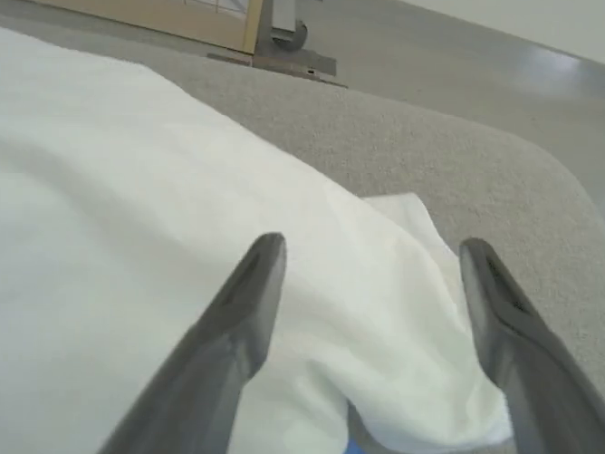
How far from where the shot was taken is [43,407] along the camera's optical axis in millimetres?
155

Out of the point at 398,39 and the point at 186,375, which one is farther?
the point at 398,39

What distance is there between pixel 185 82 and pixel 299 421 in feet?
0.624

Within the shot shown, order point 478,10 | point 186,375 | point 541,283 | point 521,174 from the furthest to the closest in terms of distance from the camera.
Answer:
1. point 478,10
2. point 521,174
3. point 541,283
4. point 186,375

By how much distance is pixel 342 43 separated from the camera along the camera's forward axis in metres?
0.886

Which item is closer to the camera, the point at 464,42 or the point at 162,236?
the point at 162,236

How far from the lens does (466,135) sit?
0.305m

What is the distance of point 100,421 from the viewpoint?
0.510 feet

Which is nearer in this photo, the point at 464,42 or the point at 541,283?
the point at 541,283

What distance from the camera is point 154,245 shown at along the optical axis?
0.567 feet

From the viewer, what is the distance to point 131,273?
0.175 meters

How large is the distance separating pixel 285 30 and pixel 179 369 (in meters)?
0.756

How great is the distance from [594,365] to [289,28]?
0.680 m

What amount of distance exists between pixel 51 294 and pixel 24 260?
0.016m

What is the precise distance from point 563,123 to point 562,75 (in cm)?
18.2

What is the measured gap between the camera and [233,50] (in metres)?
0.786

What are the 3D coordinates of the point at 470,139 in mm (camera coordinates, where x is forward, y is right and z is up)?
(302, 119, 62)

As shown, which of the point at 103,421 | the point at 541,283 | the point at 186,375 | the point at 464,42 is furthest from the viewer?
the point at 464,42

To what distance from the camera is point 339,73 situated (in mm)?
840

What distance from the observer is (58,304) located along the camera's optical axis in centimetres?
16.8

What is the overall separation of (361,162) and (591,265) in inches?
6.51

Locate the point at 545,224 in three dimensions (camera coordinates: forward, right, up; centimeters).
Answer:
(27.4, 15.8, 0.1)

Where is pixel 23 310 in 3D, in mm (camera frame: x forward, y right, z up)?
(165, -95, -28)
